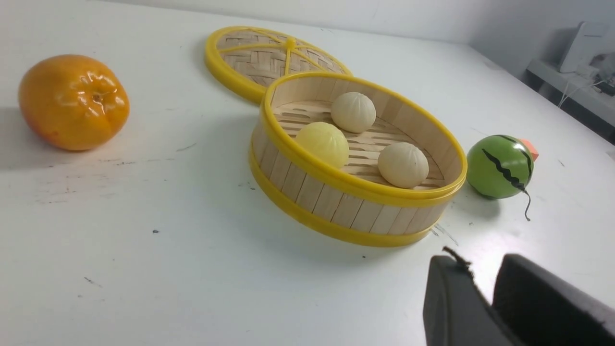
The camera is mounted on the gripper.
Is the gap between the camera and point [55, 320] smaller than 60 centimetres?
Yep
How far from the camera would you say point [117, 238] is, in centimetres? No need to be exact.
32 centimetres
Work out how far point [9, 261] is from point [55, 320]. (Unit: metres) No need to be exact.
0.06 metres
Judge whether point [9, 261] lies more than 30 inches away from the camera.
Nope
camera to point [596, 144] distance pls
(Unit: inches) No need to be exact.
33 inches
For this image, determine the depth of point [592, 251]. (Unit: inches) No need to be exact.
20 inches
